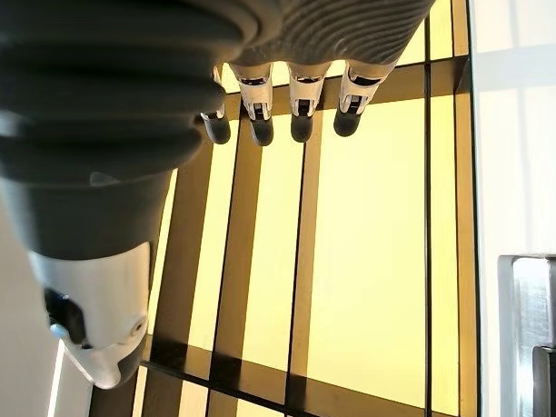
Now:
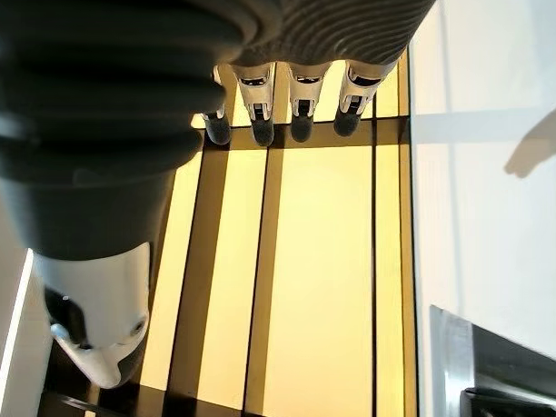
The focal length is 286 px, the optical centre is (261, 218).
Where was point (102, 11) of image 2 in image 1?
on the gripper
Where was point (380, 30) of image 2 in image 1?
on the gripper
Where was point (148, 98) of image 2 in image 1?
on the gripper
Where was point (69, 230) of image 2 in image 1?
on the gripper
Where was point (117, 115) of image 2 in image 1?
on the gripper
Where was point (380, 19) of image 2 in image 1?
on the gripper
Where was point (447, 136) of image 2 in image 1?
[515, 74]
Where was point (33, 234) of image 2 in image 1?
on the gripper
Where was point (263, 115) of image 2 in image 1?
on the gripper
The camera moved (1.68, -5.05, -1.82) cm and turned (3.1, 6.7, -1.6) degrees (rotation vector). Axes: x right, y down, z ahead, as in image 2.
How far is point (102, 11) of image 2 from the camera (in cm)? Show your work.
Same point in image 1: it moves with the camera, so can't triangulate
Estimated depth ≈ 4.6 cm
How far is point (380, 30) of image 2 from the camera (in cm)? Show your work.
Same point in image 1: it moves with the camera, so can't triangulate
Estimated depth ≈ 7.9 cm
